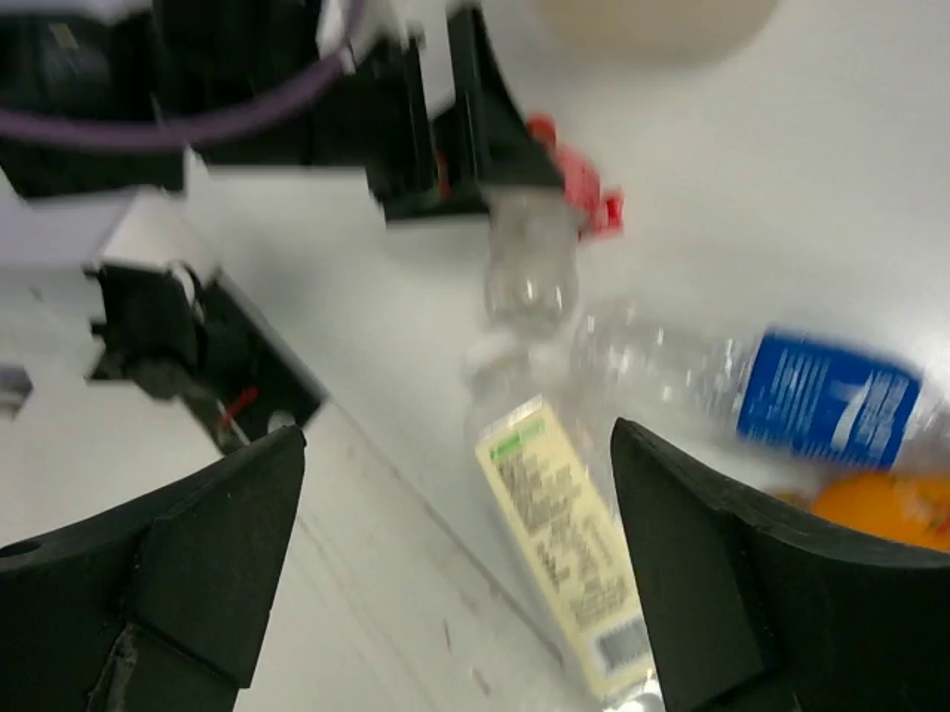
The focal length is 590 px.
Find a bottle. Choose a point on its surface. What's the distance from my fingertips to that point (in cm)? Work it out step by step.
Where the fingertips would meet: pixel (457, 436), depth ~ 14.9 cm
Bottle: pixel (799, 393), depth ~ 28.3 cm
Ahead = object depth - fingertip depth = 28.3 - 14.9 = 13.4 cm
Right of the fingertips ~ 16.1 cm
Down from the fingertips ~ -0.3 cm
Distance = sqrt(ahead**2 + right**2 + down**2) = sqrt(13.4**2 + 16.1**2 + (-0.3)**2) = 20.9 cm
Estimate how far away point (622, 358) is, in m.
0.385
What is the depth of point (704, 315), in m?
0.368
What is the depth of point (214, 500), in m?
0.099
